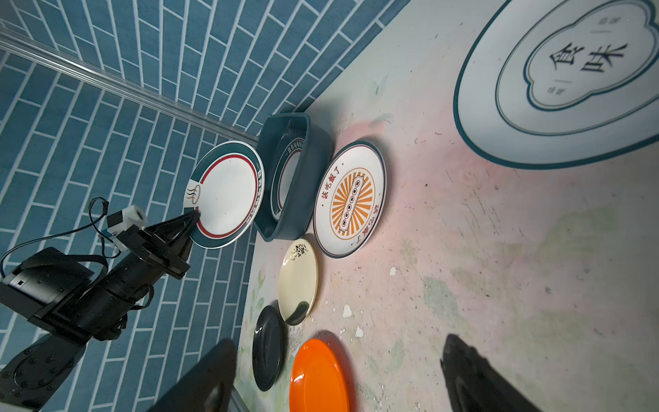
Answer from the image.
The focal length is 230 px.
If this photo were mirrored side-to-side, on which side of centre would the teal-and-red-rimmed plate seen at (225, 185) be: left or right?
right
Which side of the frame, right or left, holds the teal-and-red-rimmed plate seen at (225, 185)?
left
